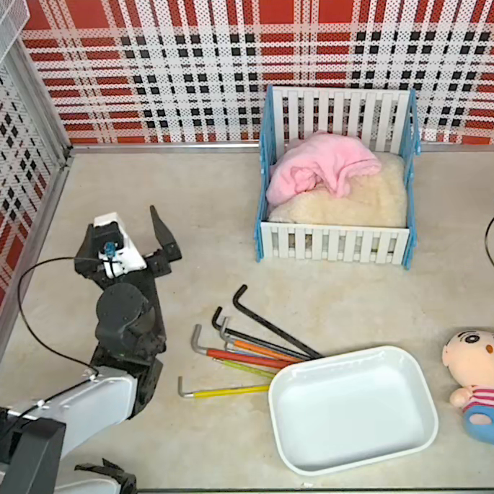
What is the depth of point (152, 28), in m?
1.041
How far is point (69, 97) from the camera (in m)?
1.180
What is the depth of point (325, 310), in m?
0.969
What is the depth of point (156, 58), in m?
1.102
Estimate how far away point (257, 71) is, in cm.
113.6
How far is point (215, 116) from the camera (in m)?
1.243
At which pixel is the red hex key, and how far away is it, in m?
(197, 329), 0.942 m
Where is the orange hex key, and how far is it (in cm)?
(221, 332), 93.2 cm
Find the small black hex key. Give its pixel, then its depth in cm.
(218, 312), 96.7 cm
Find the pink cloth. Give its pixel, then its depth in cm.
(327, 163), 98.6 cm
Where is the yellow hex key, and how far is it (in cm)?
(244, 389), 87.5 cm
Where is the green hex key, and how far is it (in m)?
(228, 363), 0.910 m
